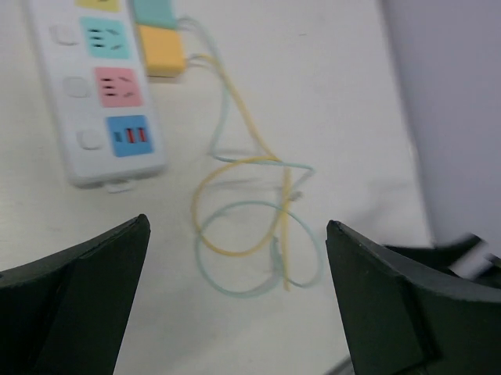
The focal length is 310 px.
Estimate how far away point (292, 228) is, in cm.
40.2
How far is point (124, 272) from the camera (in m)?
0.122
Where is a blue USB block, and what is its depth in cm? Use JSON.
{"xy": [127, 130], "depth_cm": 25.8}
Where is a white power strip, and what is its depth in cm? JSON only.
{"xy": [88, 46], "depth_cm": 24.9}
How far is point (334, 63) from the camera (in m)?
0.531
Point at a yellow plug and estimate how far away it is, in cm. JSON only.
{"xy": [162, 46], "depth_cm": 28.9}
